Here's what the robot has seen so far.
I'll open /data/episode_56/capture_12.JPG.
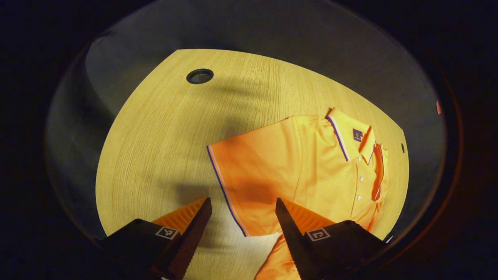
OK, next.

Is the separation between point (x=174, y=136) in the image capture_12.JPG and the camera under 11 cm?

No.

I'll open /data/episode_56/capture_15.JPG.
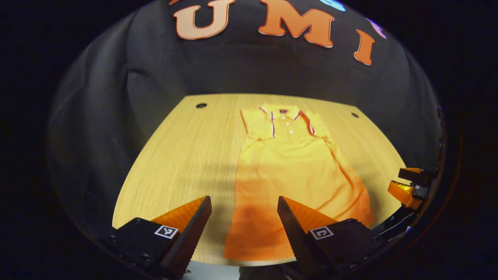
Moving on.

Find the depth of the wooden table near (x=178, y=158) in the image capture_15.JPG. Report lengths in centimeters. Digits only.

26.2

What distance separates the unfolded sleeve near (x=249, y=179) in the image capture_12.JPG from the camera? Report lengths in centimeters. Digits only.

18.1

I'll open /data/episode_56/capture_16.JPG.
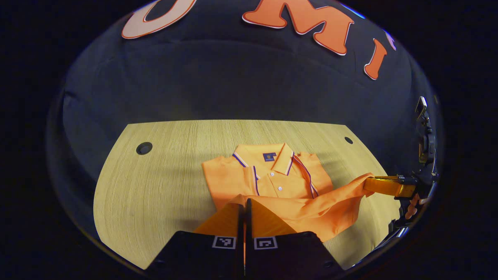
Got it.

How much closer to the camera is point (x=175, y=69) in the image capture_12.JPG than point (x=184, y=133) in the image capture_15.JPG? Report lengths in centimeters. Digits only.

8.5

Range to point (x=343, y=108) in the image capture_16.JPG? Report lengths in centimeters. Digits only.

51.4

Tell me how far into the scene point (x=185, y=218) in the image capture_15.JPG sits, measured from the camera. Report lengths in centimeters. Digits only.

8.5

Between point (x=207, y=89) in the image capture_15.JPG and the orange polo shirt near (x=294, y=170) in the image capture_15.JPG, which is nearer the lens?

orange polo shirt near (x=294, y=170) in the image capture_15.JPG

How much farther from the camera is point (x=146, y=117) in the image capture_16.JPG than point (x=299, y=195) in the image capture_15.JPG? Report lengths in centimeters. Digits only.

17.9

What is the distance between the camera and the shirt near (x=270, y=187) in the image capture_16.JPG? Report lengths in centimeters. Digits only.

29.5

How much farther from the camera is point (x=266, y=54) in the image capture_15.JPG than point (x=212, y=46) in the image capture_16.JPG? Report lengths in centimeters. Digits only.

24.5

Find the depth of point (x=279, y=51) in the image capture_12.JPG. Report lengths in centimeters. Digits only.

27.0

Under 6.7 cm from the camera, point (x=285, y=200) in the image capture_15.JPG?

No.

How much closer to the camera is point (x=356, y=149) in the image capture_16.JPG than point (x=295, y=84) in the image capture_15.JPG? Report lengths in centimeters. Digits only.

12.8

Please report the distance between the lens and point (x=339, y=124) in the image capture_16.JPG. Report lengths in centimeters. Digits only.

64.1

